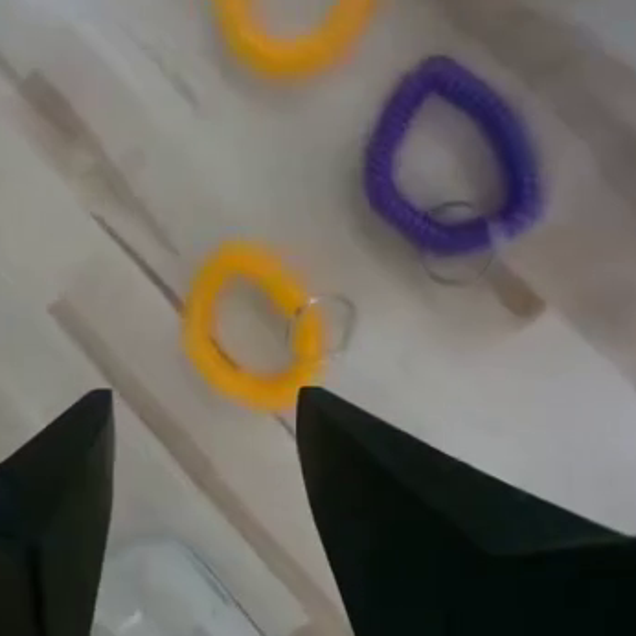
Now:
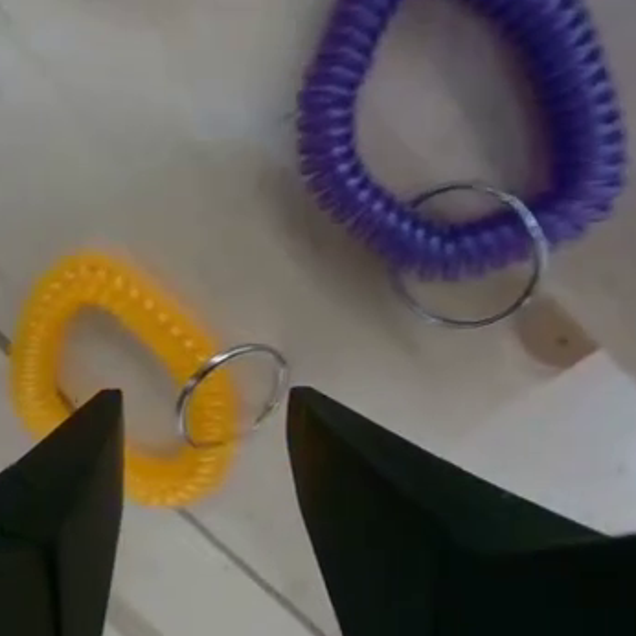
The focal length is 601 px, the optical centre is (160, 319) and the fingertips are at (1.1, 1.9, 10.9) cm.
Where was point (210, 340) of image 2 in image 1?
[306, 292]
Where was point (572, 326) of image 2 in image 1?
[526, 288]
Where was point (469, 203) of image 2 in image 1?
[462, 213]
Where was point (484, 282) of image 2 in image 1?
[470, 257]
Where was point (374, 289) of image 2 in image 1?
[407, 264]
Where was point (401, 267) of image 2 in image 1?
[423, 248]
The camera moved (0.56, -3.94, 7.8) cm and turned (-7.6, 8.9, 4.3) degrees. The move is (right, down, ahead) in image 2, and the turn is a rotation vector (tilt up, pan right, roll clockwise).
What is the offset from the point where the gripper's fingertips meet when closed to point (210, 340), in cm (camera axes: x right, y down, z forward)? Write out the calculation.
Same point in image 1: (306, 292)
Lens distortion: small
Without the rotation = (306, 292) rotated by (7.6, -8.9, -4.3) degrees = (206, 205)
Disparity in y = 205 - 340 = -135 px
Pixels from centre = 205 - 319 = -114 px
Depth = (focal length × move down - pixels from centre × move ahead) / disparity = (601 × (-3.94) - (-114) × 7.8) / (-135) = (-2367.94 - (-889.2)) / (-135) = -1478.74 / (-135) = 11.0 cm
Right of the camera = (x - centre x) × depth / focal length = (210 - 160) × 11.0 / 601 = 0.9 cm
Down from the camera = (y - centre y) × depth / focal length = (340 - 319) × 11.0 / 601 = 0.4 cm
Offset = (right, down, depth) - fingertips = (0.9, 0.4, 11.0) - (1.1, 1.9, 10.9) = (-0.2, -1.5, 0.1) cm
Would the fingertips close on that exact spot? maybe
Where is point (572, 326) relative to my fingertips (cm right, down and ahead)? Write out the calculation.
Same point in image 1: (526, 288)
Lens distortion: small
Without the rotation = (526, 288) rotated by (7.6, -8.9, -4.3) degrees = (407, 190)
Disparity in x = 407 - 572 = -165 px
Pixels from centre = 407 - 160 = 247 px
Depth = (focal length × move right - pixels from centre × move ahead) / disparity = (601 × 0.56 - 247 × 7.8) / (-165) = (336.56 - 1926.6) / (-165) = -1590.04 / (-165) = 9.6 cm
Right of the camera = (x - centre x) × depth / focal length = (572 - 160) × 9.6 / 601 = 6.6 cm
Down from the camera = (y - centre y) × depth / focal length = (326 - 319) × 9.6 / 601 = 0.1 cm
Offset = (right, down, depth) - fingertips = (6.6, 0.1, 9.6) - (1.1, 1.9, 10.9) = (5.5, -1.8, -1.3) cm
Would the fingertips close on that exact spot? no
